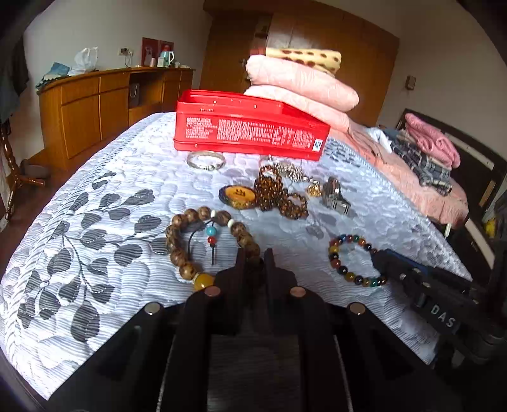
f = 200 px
(1) Looking at the frame, which way is the metal watch from the open red tin box at 250,130, up or down?
Solution: Down
(2) Along the camera's axes, how far is it from the open red tin box at 250,130 to the yellow pendant at 238,196 in each of left/right, up/down and forward/back?
Solution: Left 0.010m, down 0.099m and back 0.081m
(3) Does the yellow pendant measure under 0.01m across? (Y/N)
Solution: N
(4) In relation to the metal watch, is the open red tin box at 250,130 right or left in the image?
Solution: Left
